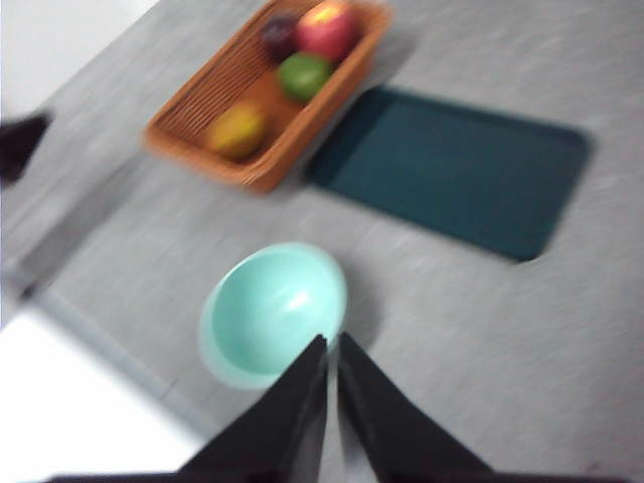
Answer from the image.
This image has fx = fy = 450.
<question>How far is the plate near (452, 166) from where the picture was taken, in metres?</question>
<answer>I'd say 0.477m.</answer>
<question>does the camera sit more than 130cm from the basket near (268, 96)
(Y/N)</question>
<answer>N</answer>
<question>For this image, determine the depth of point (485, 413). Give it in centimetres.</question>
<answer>34.7cm, roughly.</answer>
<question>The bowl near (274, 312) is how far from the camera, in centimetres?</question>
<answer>That's 42.3cm.</answer>
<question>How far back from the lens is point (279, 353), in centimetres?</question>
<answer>About 40.3cm.</answer>
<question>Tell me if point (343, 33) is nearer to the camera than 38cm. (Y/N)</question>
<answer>N</answer>
